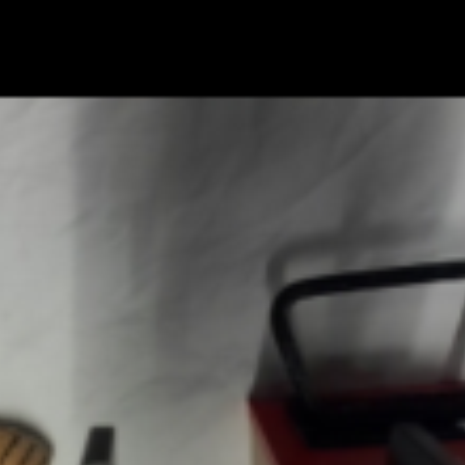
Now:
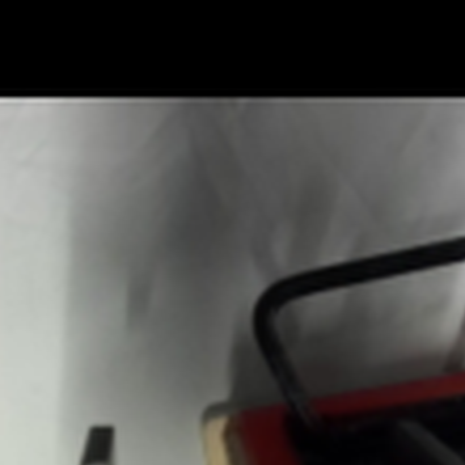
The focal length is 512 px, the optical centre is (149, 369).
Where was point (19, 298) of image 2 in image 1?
out of view
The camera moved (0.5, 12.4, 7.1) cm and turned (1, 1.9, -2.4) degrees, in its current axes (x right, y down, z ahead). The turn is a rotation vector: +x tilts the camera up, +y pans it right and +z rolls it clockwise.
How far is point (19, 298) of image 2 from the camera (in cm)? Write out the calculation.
In image 1: out of view, so can't triangulate
Depth ≈ 21.9 cm
